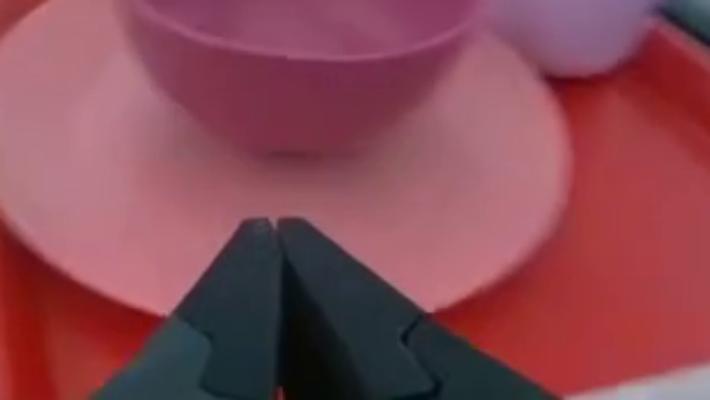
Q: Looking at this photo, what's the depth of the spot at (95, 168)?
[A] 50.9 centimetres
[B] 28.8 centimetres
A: [B]
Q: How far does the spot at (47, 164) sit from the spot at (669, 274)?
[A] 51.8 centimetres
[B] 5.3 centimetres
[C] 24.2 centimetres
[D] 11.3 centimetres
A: [C]
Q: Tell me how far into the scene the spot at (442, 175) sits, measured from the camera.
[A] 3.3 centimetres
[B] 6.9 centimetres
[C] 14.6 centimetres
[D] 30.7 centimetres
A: [D]
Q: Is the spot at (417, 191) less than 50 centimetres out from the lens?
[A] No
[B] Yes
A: [B]
